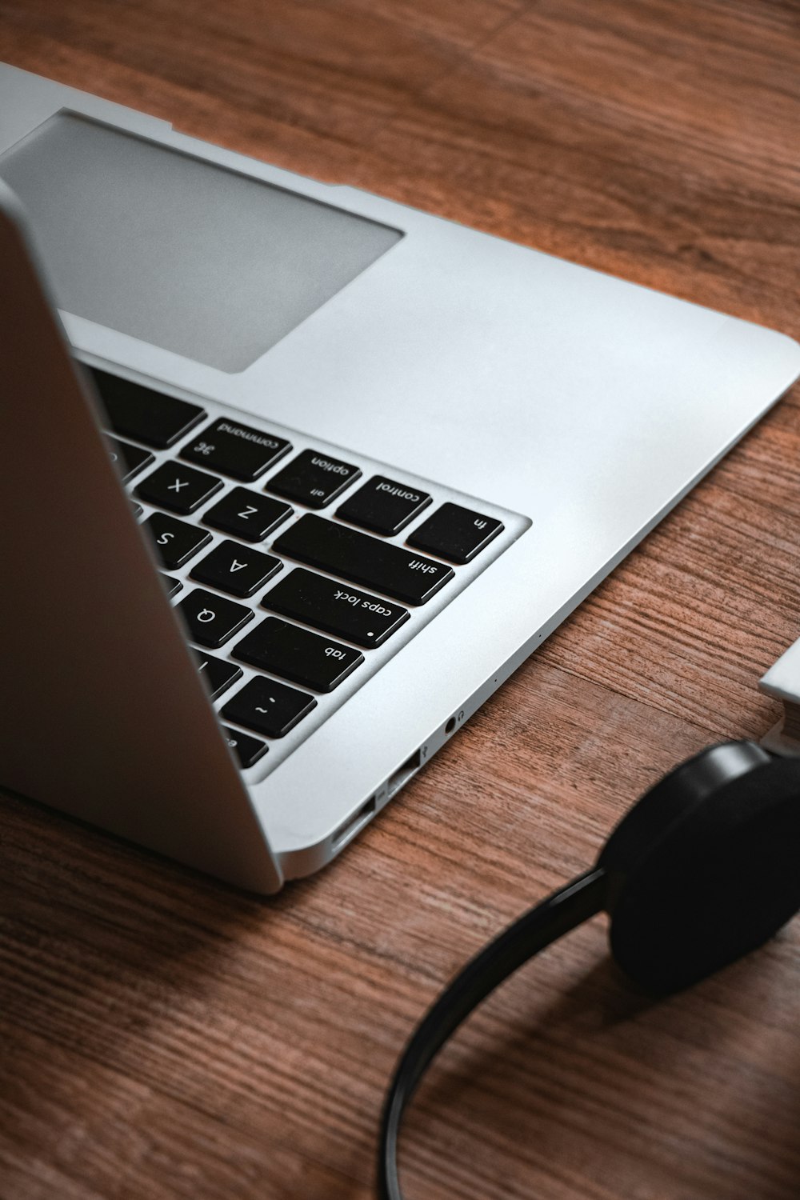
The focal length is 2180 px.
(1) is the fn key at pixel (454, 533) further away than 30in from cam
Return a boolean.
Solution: False
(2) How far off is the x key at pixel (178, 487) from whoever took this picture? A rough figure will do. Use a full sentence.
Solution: Seen from the camera, the x key at pixel (178, 487) lies at a depth of 20in.
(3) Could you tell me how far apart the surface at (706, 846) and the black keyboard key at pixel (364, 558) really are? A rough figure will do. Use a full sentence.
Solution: The surface at (706, 846) and the black keyboard key at pixel (364, 558) are 5in apart.
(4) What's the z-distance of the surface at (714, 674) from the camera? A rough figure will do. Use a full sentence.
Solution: Relative to the camera, the surface at (714, 674) sits at a depth of 20in.
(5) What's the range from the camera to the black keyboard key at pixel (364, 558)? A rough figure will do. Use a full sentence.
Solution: Judging by eye, the black keyboard key at pixel (364, 558) is 19in from the camera.
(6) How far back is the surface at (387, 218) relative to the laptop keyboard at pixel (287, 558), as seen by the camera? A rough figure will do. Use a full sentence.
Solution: The surface at (387, 218) is farther from the camera than the laptop keyboard at pixel (287, 558) by 4in.
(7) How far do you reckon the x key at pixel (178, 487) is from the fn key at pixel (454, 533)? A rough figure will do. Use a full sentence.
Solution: As the crow flies, the x key at pixel (178, 487) to the fn key at pixel (454, 533) is 3in.
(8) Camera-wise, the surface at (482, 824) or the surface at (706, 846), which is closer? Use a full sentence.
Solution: Of the two, the surface at (482, 824) and the surface at (706, 846), the one nearest the camera is the surface at (706, 846).
